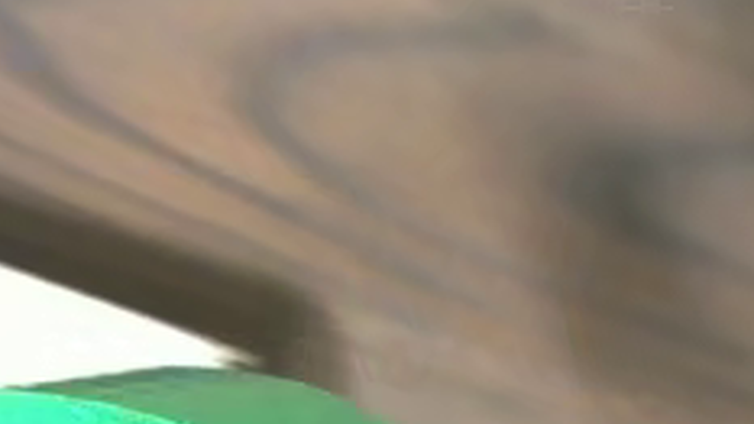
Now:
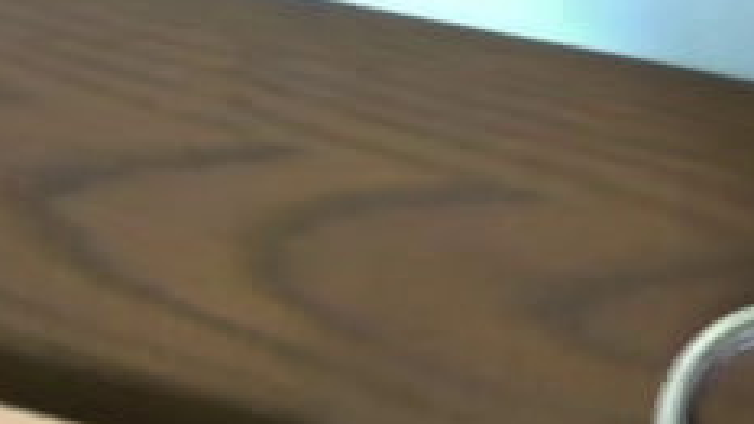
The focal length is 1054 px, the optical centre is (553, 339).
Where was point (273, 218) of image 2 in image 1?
[270, 45]
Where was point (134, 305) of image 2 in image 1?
[97, 136]
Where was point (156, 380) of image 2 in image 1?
[116, 227]
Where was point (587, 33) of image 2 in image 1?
out of view
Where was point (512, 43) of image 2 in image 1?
out of view
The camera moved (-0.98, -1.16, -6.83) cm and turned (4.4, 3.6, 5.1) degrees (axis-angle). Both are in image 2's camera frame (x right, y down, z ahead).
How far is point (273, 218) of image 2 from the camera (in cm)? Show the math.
Match in image 1: (270, 45)
Lens distortion: small
With the camera's turn undone = (270, 45) rotated by (-4.4, -3.6, -5.1) degrees = (182, 155)
Parallax in x = 182 − 273 = -91 px
Pixels from centre = 182 − 553 = -371 px
Depth = (focal length × move right − pixels from centre × move ahead) / parallax = (1054 × (-0.98) − (-371) × (-6.83)) / (-91) = (-1032.92 − 2533.93) / (-91) = -3566.85 / (-91) = 39.2 cm
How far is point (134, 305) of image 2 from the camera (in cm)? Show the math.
Match in image 1: (97, 136)
Lens distortion: small
With the camera's turn undone = (97, 136) rotated by (-4.4, -3.6, -5.1) degrees = (8, 259)
Parallax in x = 8 − 134 = -126 px
Pixels from centre = 8 − 553 = -545 px
Depth = (focal length × move right − pixels from centre × move ahead) / parallax = (1054 × (-0.98) − (-545) × (-6.83)) / (-126) = (-1032.92 − 3722.35) / (-126) = -4755.27 / (-126) = 37.7 cm
